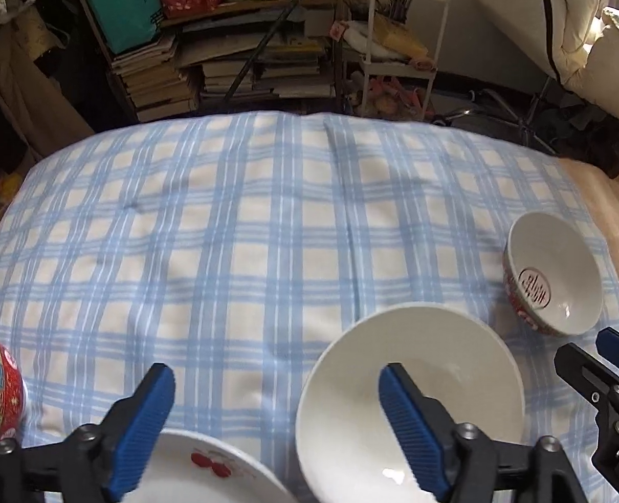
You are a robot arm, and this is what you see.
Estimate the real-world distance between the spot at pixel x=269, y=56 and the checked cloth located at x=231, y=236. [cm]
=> Approximately 78cm.
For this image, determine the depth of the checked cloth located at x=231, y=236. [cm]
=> Somewhere near 26cm.
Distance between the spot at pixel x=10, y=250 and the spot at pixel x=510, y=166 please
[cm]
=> Around 65cm.
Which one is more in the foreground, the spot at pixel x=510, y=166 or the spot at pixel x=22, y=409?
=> The closer one is the spot at pixel x=22, y=409.
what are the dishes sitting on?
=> a table with a blue and white checked tablecloth
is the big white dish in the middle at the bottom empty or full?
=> it's empty.
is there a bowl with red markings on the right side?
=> yes, there is
